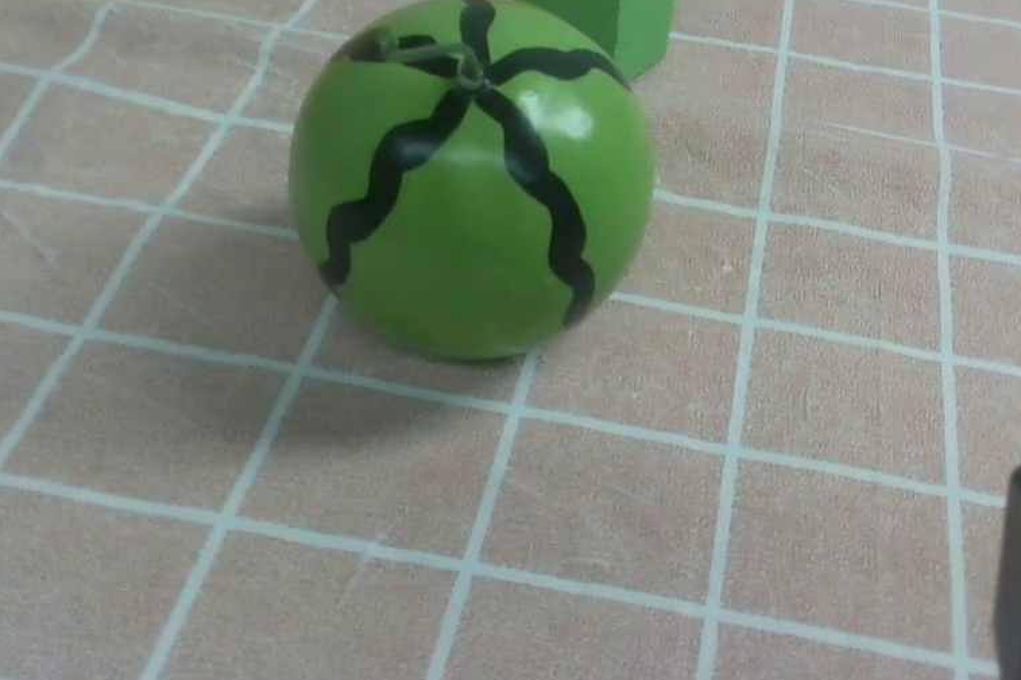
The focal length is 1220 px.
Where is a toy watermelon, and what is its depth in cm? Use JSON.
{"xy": [470, 173], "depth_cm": 22.5}
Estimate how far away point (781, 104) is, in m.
0.361
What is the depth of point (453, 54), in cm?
23.1
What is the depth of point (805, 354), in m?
0.289
